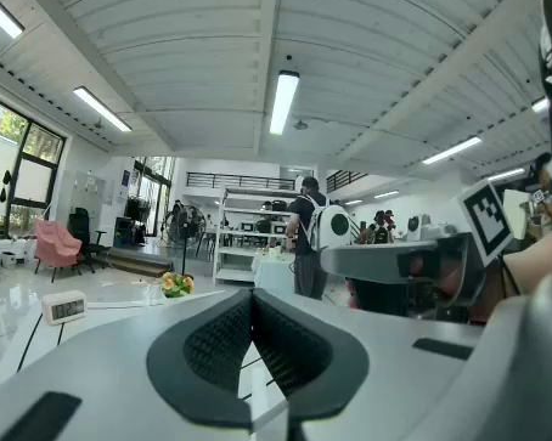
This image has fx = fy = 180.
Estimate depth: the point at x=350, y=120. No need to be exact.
2.6 m
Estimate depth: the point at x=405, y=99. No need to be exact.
1.9 m
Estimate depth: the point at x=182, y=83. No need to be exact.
1.7 m
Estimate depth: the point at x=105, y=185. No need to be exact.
2.9 m
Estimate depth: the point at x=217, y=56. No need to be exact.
1.4 m
